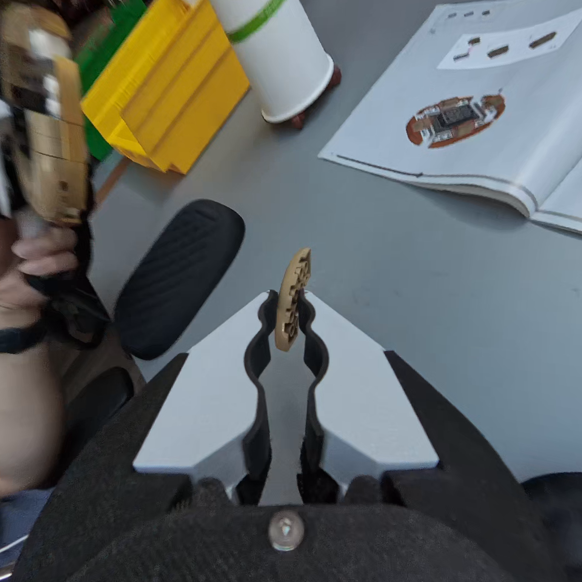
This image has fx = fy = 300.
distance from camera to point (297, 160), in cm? 32.7 cm
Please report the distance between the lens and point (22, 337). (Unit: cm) 28.1 cm
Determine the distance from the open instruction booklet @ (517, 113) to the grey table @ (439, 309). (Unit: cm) 13.6 cm
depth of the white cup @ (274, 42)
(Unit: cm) 29.2 cm
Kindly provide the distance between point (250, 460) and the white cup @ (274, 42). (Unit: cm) 34.1 cm
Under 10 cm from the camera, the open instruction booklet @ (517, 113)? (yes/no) no
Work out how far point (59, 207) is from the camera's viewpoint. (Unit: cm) 16.3 cm
